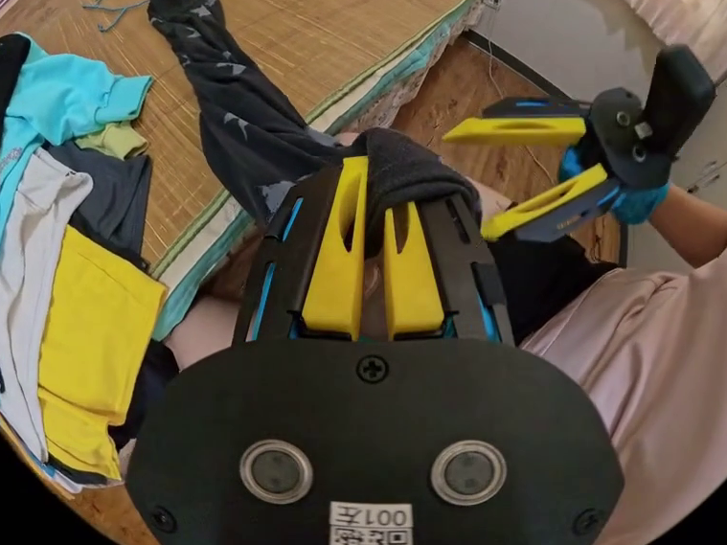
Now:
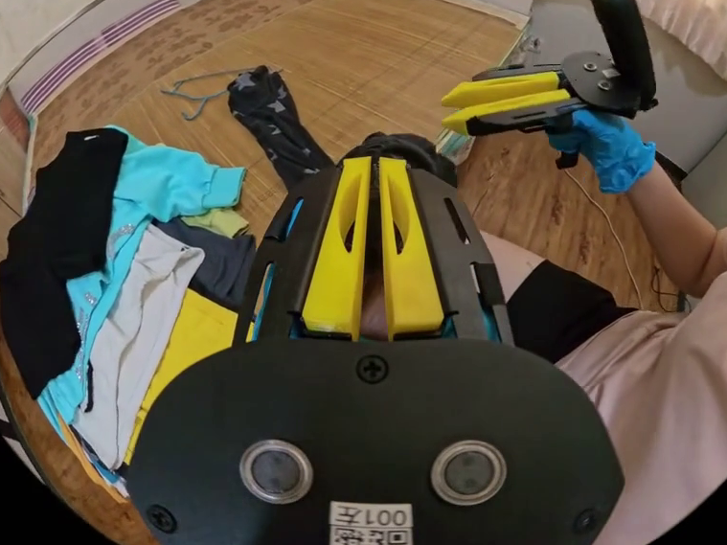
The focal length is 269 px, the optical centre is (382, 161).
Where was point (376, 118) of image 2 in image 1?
[318, 30]
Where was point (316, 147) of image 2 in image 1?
[240, 53]
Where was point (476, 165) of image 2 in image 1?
[422, 111]
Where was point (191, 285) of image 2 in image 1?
[71, 221]
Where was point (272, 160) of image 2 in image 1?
[184, 66]
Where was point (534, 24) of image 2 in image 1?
out of view
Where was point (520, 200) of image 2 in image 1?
[465, 152]
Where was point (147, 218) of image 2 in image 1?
[37, 140]
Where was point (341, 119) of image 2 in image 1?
[275, 28]
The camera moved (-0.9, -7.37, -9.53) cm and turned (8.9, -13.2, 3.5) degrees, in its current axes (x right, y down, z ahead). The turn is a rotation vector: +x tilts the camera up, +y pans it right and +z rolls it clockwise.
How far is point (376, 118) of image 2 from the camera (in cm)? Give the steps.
Match in image 1: (318, 30)
Lens distortion: too large to triangulate
Depth by eye: about 64.8 cm
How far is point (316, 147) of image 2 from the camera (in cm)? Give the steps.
Match in image 1: (240, 53)
Lens distortion: too large to triangulate
Depth by eye: about 55.4 cm
